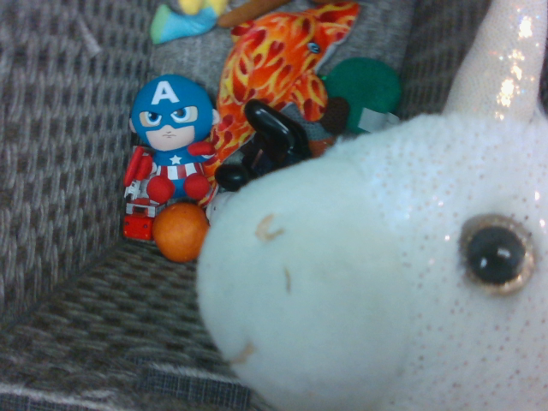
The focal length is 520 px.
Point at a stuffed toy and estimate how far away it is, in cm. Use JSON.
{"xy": [276, 56], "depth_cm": 61.8}
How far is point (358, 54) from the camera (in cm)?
64.2
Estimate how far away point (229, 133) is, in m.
0.679
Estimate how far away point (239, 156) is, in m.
0.695
